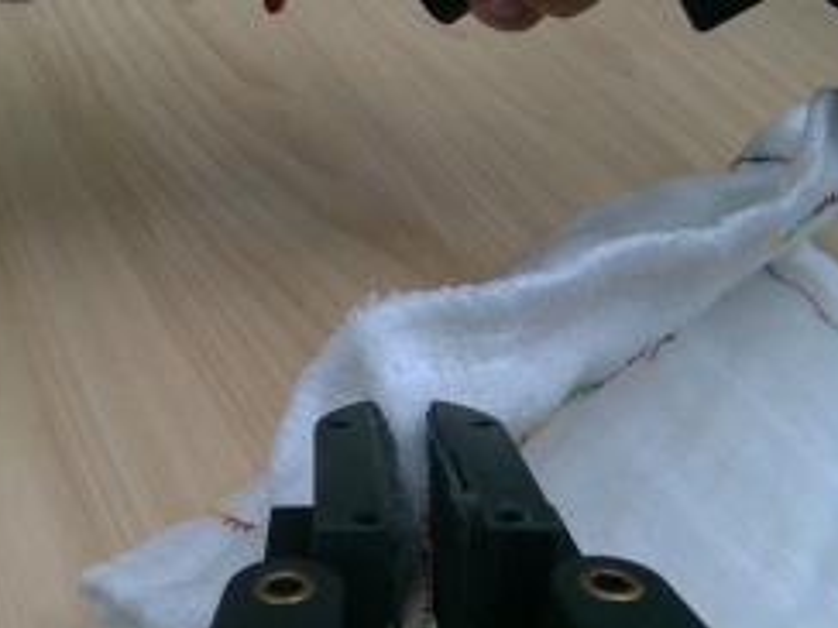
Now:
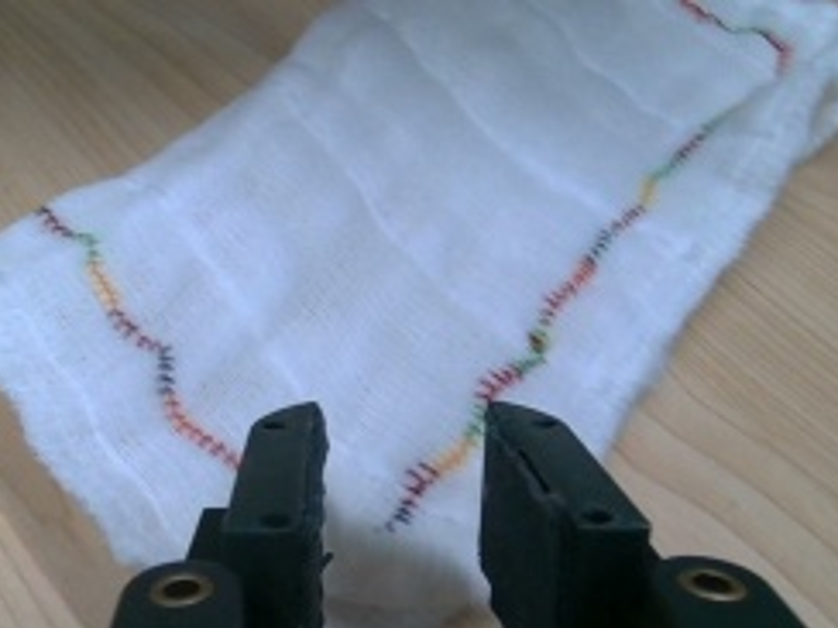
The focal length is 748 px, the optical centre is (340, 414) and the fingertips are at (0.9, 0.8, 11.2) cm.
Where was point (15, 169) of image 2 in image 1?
[187, 486]
